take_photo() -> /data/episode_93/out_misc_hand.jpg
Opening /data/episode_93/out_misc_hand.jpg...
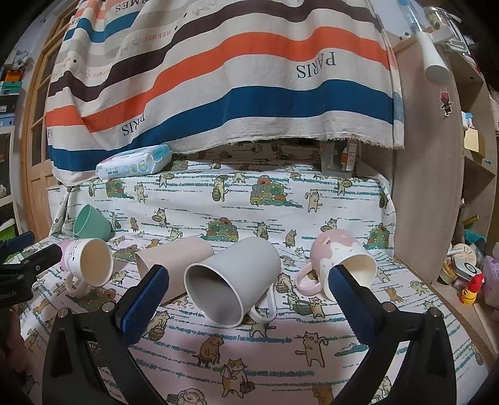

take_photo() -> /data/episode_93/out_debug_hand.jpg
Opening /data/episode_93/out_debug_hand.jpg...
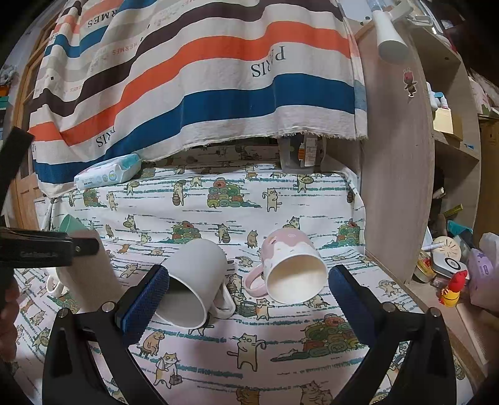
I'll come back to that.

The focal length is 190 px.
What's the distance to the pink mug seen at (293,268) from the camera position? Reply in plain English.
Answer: It's 0.266 metres away.
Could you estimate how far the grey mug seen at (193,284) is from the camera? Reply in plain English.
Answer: About 0.183 metres.
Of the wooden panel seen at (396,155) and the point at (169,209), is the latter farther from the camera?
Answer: Yep.
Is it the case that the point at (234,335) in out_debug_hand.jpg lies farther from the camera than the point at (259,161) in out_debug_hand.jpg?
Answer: Nope.
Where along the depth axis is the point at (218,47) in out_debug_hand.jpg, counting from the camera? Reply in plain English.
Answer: Roughly 0.297 metres from the viewpoint.
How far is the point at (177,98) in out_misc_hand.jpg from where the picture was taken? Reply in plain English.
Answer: 0.393 metres from the camera.
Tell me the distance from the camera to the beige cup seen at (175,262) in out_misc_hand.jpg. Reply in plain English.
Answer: Approximately 0.233 metres.
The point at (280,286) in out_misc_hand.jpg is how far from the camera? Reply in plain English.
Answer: Roughly 0.275 metres.
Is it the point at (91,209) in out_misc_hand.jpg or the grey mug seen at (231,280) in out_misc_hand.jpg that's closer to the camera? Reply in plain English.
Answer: The grey mug seen at (231,280) in out_misc_hand.jpg.
